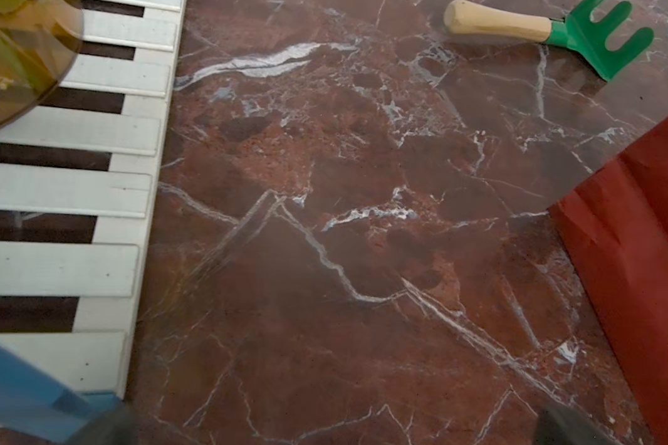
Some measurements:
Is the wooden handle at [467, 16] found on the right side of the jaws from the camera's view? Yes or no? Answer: Yes.
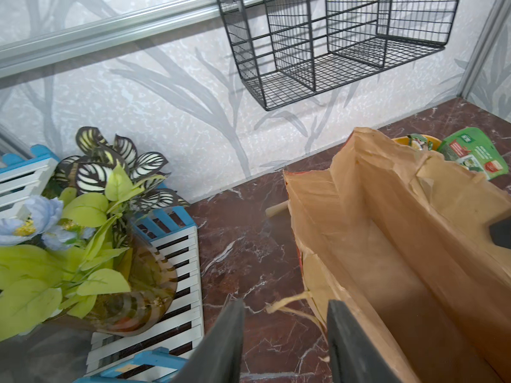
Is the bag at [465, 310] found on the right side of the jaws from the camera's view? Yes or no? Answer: Yes.
